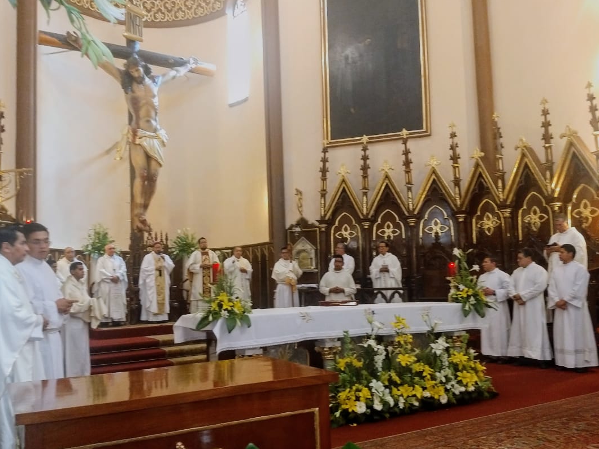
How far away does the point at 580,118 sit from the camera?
9856 mm

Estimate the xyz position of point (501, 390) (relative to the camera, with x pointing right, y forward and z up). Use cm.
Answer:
(227, 619, -187)

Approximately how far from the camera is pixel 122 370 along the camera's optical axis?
7.34 m

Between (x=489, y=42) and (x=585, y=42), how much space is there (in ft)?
6.40

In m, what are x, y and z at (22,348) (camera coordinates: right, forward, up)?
(-1.88, 3.62, -0.84)

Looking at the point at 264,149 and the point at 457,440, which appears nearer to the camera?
the point at 457,440

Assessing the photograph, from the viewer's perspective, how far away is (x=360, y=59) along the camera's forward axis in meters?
12.1

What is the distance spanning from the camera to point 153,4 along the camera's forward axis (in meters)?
14.3

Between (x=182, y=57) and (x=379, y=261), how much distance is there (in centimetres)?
718

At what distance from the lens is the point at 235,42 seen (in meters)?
14.1

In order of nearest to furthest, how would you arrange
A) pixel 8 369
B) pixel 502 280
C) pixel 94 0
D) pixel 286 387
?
1. pixel 94 0
2. pixel 286 387
3. pixel 8 369
4. pixel 502 280

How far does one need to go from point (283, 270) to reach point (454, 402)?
217 inches

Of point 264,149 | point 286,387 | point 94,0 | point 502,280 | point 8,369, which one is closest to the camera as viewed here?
point 94,0

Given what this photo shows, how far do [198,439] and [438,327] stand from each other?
4283 mm

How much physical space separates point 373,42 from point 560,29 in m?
3.61

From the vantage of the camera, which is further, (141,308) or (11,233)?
(141,308)

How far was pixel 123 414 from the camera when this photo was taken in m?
1.86

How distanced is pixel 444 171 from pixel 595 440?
7.72 metres

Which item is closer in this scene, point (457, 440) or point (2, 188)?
point (457, 440)

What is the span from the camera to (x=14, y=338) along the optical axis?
3.51 meters

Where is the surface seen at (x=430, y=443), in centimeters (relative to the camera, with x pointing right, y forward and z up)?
(100, 417, -167)

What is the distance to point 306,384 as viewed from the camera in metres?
2.29

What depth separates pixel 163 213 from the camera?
1416 centimetres
